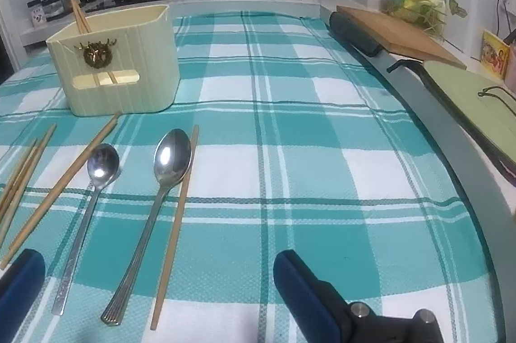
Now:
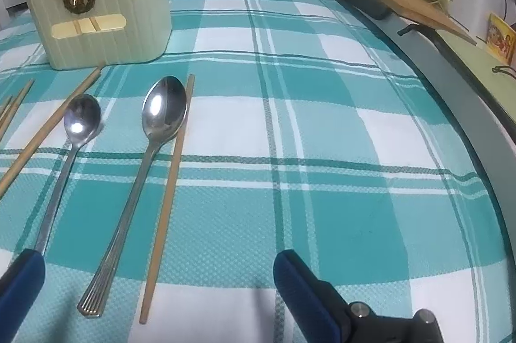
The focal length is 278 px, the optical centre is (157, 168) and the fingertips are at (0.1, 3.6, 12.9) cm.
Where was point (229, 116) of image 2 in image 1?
[227, 162]
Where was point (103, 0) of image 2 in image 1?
[119, 56]
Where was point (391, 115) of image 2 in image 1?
[375, 152]
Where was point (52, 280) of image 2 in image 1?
[80, 296]
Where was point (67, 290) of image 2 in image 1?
[93, 304]
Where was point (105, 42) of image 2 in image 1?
[120, 94]
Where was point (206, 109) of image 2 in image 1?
[208, 156]
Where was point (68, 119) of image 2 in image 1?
[91, 165]
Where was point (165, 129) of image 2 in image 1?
[173, 176]
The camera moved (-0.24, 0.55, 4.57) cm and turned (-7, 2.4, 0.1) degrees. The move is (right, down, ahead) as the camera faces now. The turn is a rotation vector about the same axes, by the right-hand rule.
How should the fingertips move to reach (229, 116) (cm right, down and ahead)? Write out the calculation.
Match in image 1: (227, 162)
Lens distortion: small
Without the rotation = (227, 162) rotated by (7, -2.4, -0.1) degrees = (215, 128)
Disparity in x = 215 - 229 = -14 px
Pixels from centre = 215 - 157 = 58 px
Depth = (focal length * move right - pixels from centre * move ahead) / disparity = (278 * (-0.24) - 58 * 4.57) / (-14) = (-66.72 - 265.06) / (-14) = -331.78 / (-14) = 23.7 cm
Right of the camera ~ 6.3 cm
Down from the camera ~ -4.6 cm
Offset = (right, down, depth) - fingertips = (6.3, -4.6, 23.7) - (0.1, 3.6, 12.9) = (6.2, -8.2, 10.8) cm
Between the fingers? no
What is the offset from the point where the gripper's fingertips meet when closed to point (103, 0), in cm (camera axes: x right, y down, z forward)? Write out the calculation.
Match in image 1: (119, 56)
Lens distortion: too large to triangulate
Depth by eye ~ 25.5 cm
Right of the camera ~ -5.9 cm
Down from the camera ~ -18.2 cm
Offset = (right, down, depth) - fingertips = (-5.9, -18.2, 25.5) - (0.1, 3.6, 12.9) = (-6.0, -21.8, 12.6) cm
Between the fingers? no
